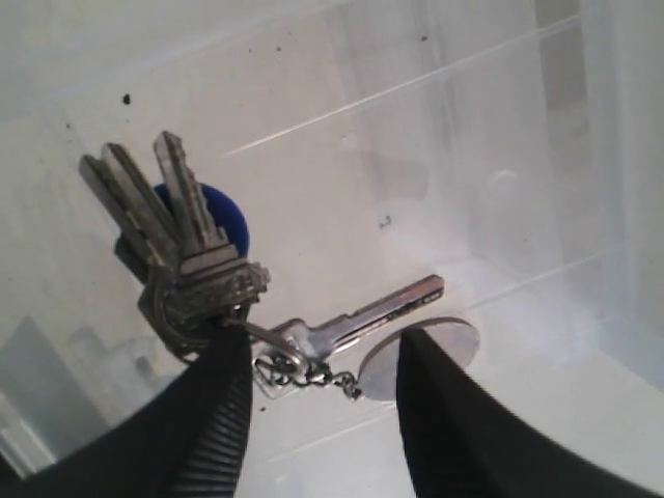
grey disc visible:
true
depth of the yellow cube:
no yellow cube in this image
